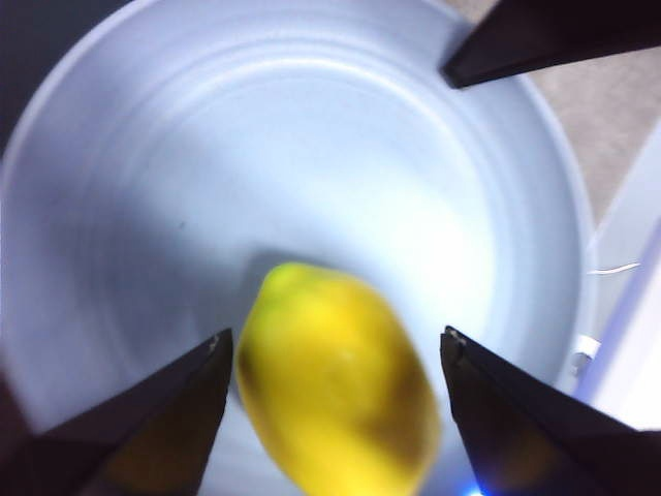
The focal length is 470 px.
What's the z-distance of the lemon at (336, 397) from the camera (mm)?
132 millimetres.

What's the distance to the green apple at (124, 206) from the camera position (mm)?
Not in frame.

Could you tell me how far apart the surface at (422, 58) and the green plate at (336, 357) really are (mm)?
No green plate in this image.

